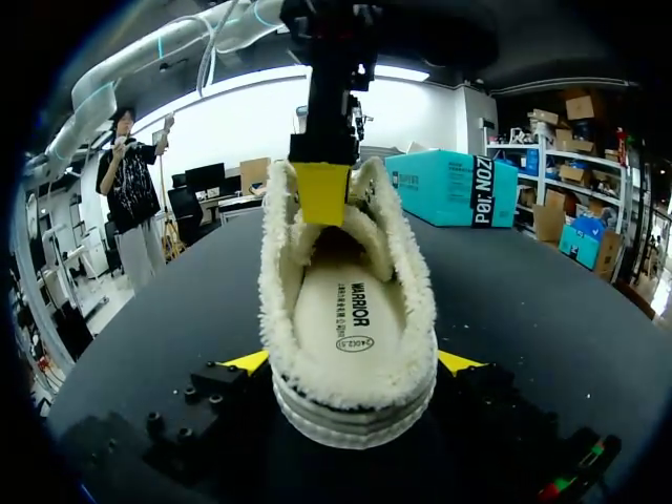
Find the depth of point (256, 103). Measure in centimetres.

Around 237.8 cm

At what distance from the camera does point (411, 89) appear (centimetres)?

Around 270.8 cm

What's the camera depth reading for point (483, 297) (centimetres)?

Around 17.0 cm

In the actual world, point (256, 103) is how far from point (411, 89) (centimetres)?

Around 249.9 cm

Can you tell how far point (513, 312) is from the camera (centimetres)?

Around 14.5 cm

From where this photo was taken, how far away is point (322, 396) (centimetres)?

Around 5.8 cm

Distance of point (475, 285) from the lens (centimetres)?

Around 19.1 cm

